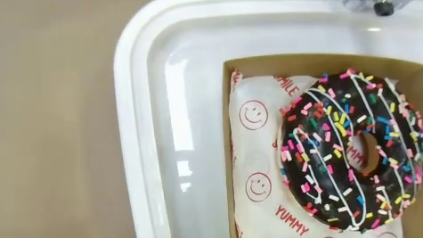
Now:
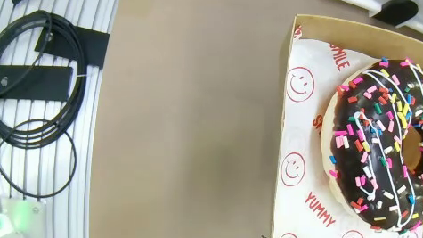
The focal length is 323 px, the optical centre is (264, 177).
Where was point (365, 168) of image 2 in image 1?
moved
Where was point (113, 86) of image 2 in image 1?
out of view
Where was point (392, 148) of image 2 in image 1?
moved
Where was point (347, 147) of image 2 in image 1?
moved
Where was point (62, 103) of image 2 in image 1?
out of view
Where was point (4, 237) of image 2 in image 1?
out of view
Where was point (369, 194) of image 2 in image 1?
moved
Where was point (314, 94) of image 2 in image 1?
moved
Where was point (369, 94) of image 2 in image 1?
moved
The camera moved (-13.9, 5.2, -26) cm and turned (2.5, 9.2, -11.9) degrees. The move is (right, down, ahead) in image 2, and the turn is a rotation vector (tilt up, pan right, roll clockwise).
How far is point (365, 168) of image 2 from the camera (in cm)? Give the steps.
In image 1: it moved, so can't triangulate
Estimated depth ~ 16.2 cm
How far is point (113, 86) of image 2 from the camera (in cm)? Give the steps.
In image 1: out of view, so can't triangulate
Estimated depth ~ 35.8 cm
